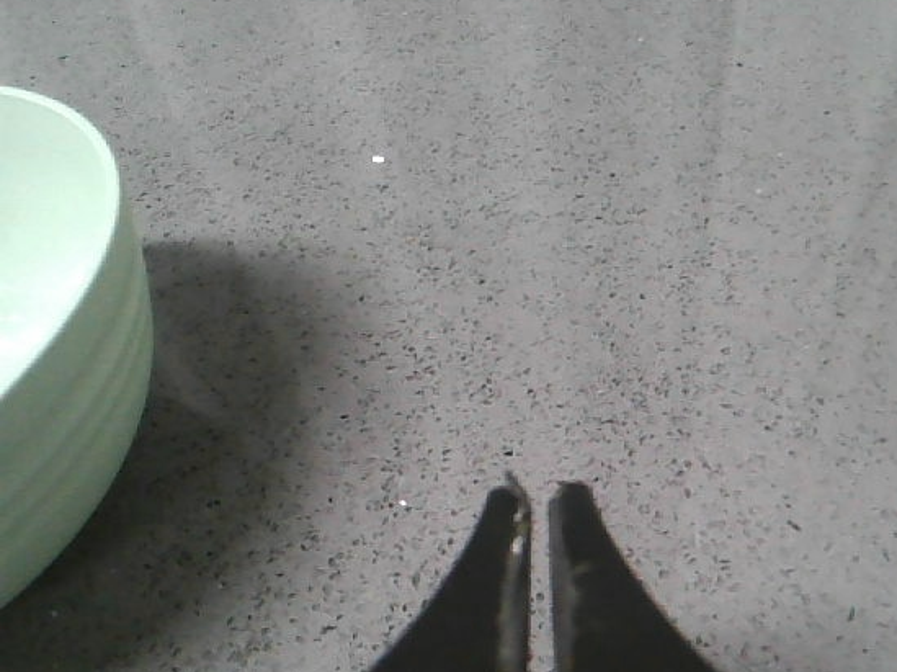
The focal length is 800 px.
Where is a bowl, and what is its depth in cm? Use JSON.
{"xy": [49, 326], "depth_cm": 17.6}
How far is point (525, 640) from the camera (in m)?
0.086
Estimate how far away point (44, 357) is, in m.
0.173
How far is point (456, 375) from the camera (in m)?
0.284
